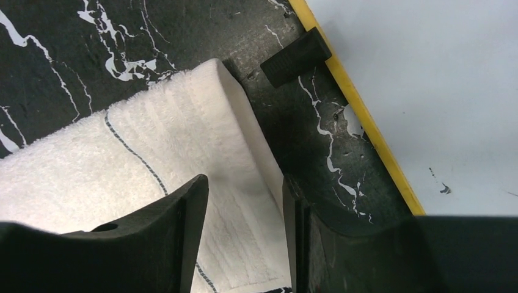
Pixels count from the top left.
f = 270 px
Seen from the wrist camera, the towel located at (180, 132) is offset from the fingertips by 1.3 in to the left.
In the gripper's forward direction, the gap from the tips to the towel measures 0.6 in.
